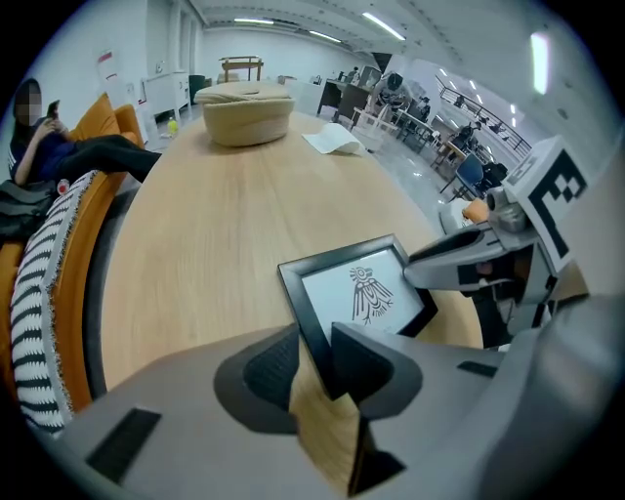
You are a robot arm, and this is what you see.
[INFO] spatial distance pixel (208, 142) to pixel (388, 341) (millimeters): 389
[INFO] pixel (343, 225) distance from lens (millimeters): 177
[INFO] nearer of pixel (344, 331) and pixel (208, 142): pixel (344, 331)
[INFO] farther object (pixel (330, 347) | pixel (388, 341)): pixel (330, 347)
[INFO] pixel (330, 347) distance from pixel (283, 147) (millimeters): 323
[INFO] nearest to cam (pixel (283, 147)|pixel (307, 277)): pixel (307, 277)
